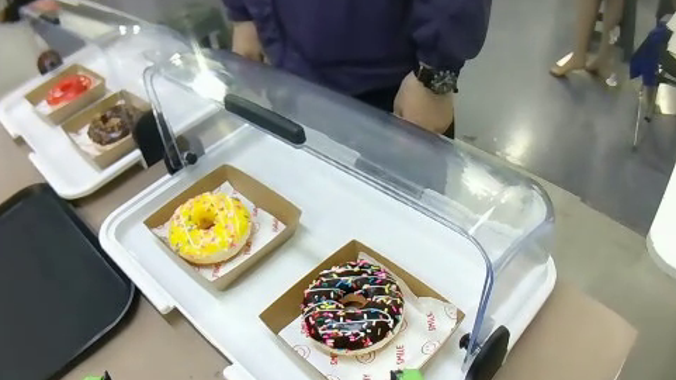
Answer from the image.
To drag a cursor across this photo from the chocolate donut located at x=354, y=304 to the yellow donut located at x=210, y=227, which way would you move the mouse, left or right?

Left.

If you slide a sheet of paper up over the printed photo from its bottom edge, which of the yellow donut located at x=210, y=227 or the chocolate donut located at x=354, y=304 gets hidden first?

The chocolate donut.

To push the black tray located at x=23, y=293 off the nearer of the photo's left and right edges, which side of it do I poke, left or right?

Right.

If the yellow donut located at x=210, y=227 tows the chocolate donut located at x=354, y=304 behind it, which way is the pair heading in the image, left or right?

Left.

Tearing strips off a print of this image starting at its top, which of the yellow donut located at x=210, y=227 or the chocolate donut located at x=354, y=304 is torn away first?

The yellow donut.

